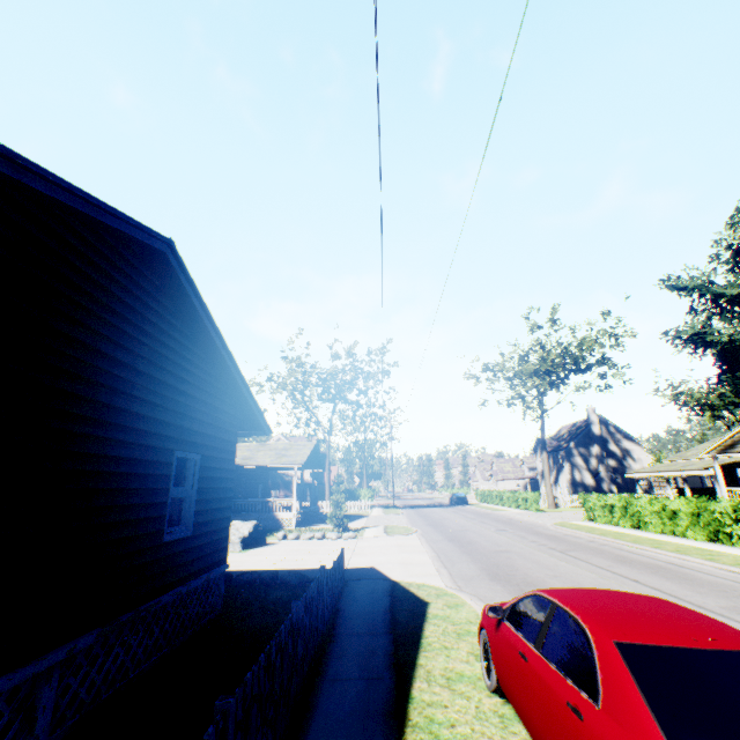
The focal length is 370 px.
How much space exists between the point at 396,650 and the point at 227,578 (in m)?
7.02

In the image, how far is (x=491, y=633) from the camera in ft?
16.4

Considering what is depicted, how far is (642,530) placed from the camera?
20703 millimetres

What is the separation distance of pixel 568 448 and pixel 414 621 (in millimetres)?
48279

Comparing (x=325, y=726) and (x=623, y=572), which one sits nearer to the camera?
(x=325, y=726)

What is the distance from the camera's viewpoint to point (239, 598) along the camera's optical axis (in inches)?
395

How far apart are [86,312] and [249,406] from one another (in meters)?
5.23

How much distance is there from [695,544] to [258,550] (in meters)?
19.5

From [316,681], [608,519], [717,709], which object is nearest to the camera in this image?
[717,709]

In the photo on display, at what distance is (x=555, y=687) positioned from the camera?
10.7 ft

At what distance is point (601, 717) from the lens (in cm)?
269

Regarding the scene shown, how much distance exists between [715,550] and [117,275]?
21150mm

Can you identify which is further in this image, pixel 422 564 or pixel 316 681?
pixel 422 564

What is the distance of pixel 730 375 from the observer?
50375 mm

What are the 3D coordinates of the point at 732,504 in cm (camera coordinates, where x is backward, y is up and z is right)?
(-1505, -548, 1474)

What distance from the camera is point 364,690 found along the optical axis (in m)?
5.19

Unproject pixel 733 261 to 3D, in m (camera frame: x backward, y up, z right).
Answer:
(-50.09, 14.64, 49.23)

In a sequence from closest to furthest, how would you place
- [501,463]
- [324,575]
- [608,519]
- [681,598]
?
[324,575] → [681,598] → [608,519] → [501,463]

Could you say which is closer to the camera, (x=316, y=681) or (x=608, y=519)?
(x=316, y=681)

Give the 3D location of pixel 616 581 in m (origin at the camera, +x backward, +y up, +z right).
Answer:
(-10.80, -6.16, 7.21)

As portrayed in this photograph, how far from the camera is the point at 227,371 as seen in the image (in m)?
8.83

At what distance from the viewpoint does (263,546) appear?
741 inches

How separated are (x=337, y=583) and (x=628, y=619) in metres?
7.60
